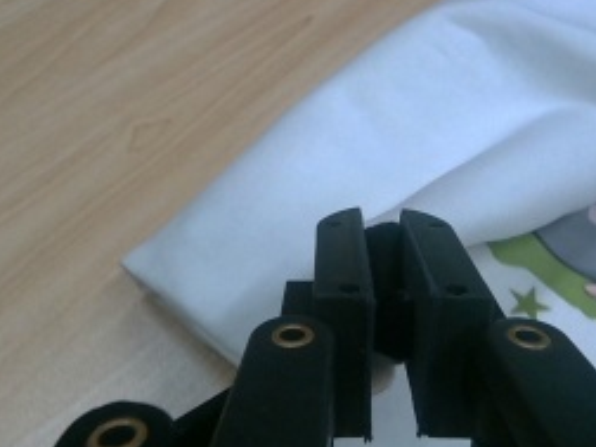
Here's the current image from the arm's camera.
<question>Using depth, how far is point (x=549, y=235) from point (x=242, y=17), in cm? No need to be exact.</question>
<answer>17 cm</answer>
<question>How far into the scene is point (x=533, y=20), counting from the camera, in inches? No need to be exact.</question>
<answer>7 in</answer>
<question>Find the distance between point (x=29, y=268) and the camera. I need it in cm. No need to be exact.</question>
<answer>18 cm</answer>
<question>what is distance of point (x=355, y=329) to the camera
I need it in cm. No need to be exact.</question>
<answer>8 cm</answer>
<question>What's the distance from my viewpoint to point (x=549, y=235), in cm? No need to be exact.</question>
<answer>18 cm</answer>
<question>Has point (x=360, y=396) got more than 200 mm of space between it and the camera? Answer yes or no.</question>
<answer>no</answer>
